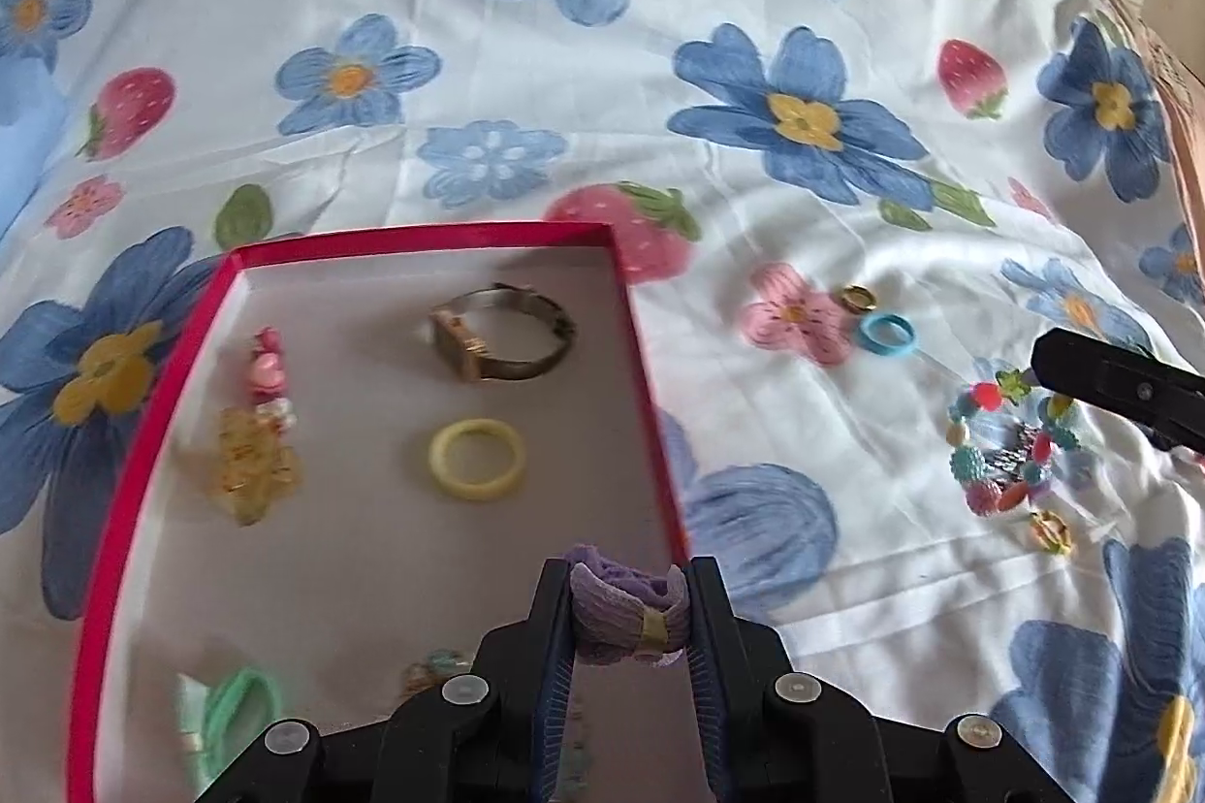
The watch: how wide?
2.6 inches, roughly.
Which is farther away in this picture, the red-rimmed box or the watch?
The watch is further away.
